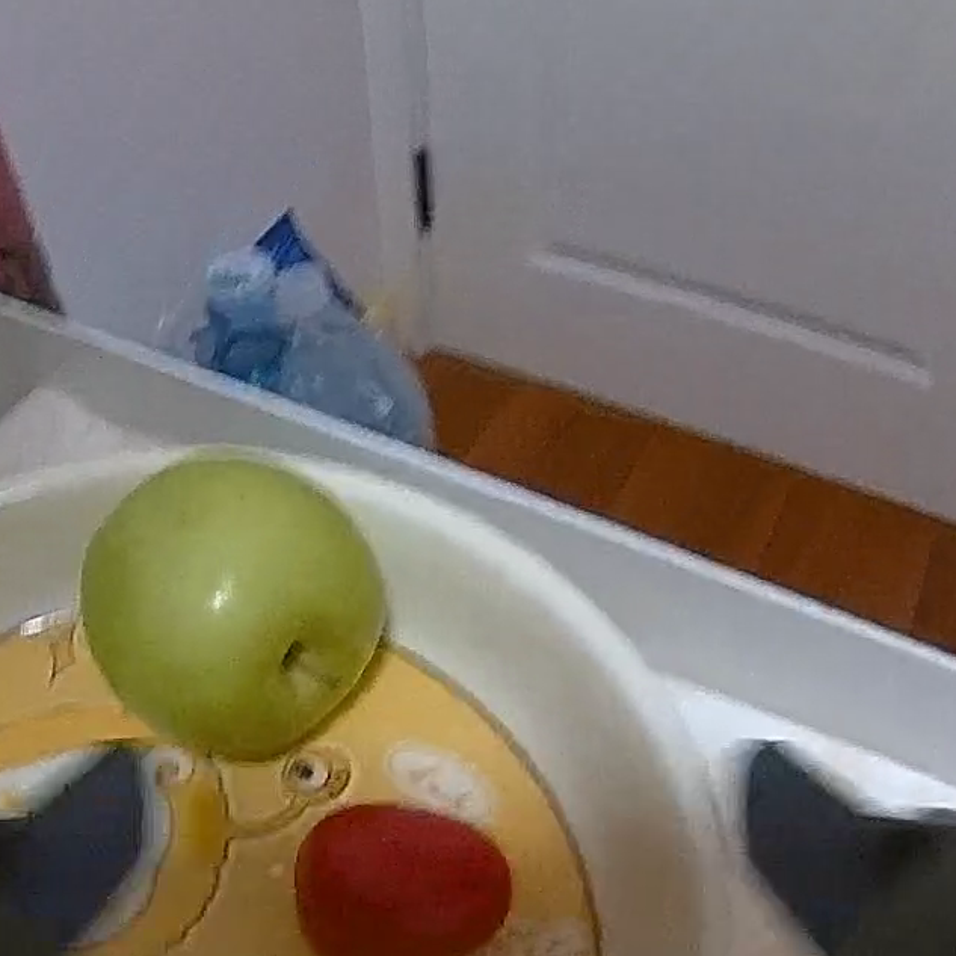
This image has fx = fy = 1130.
To give the red fruit at 403,890 more sideways clearance from the apple, which way should the red fruit at 403,890 be slid in the image, left or right? Answer: Right
Which direction, right or left, would the red fruit at 403,890 need to go to end up on the other side of the apple as seen by the camera? Answer: Left
